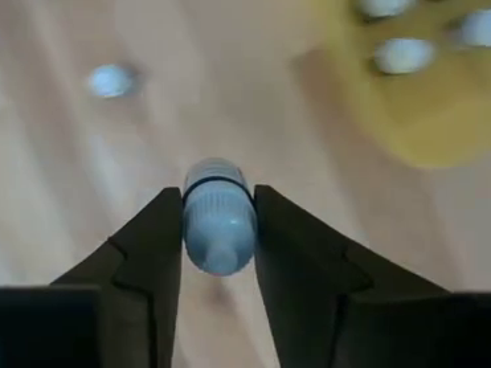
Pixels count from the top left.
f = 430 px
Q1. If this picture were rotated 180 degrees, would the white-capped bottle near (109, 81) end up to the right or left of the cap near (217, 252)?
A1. right

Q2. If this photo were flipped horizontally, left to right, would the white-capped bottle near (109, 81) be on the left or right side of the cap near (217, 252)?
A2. right

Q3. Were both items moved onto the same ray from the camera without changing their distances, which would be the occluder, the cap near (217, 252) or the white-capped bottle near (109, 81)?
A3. the cap

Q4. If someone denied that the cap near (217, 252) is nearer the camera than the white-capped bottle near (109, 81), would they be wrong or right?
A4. wrong

